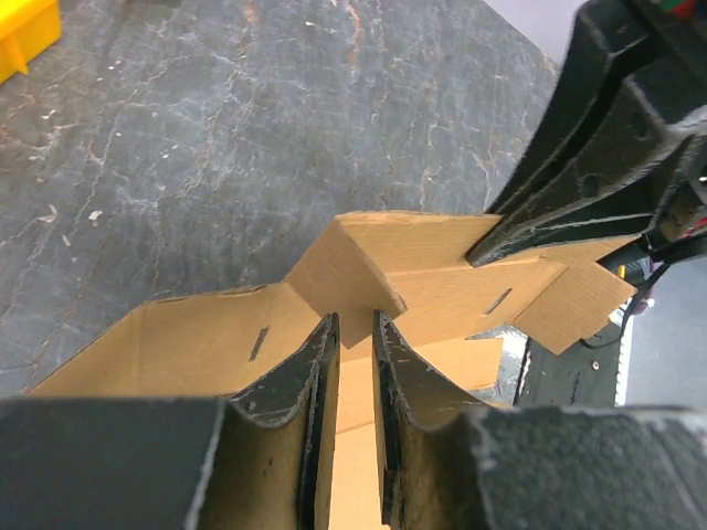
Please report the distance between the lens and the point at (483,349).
I'd say 348 mm.

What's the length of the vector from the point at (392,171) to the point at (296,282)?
approx 250 mm

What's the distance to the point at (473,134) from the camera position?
Maybe 460 mm.

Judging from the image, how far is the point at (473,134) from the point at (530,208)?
About 314 mm apart.

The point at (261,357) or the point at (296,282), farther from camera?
The point at (261,357) is the more distant one.

